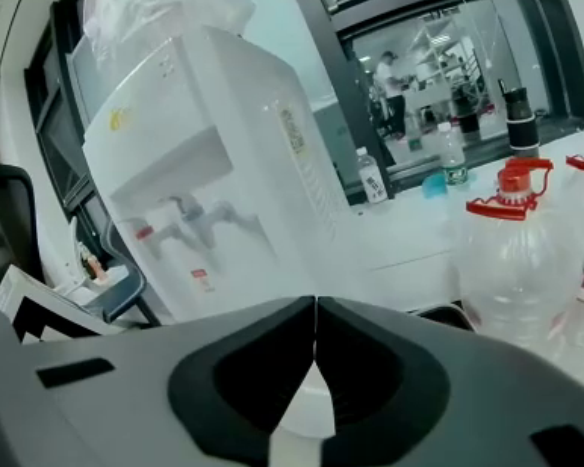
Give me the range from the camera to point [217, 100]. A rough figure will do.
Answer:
Around 18 cm.
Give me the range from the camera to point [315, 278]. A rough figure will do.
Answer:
Around 26 cm.
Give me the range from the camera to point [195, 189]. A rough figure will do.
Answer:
Around 27 cm.
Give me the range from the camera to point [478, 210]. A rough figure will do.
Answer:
Around 31 cm.
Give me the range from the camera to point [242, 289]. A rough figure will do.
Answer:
Around 33 cm.
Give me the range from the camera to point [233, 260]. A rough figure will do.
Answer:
Around 31 cm.
